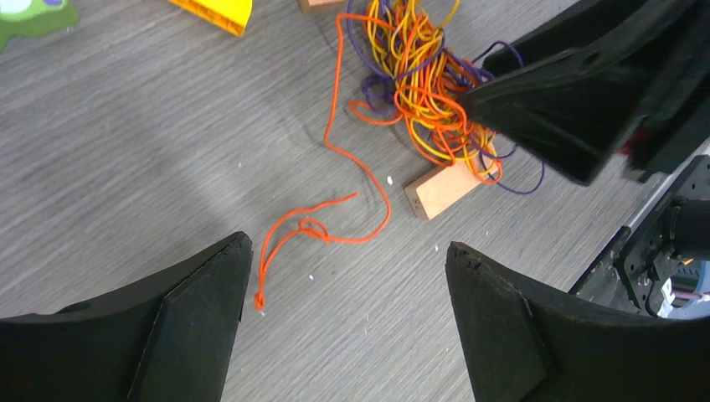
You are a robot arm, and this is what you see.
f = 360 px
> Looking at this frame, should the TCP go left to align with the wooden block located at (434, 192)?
no
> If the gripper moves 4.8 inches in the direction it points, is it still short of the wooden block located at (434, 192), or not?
no
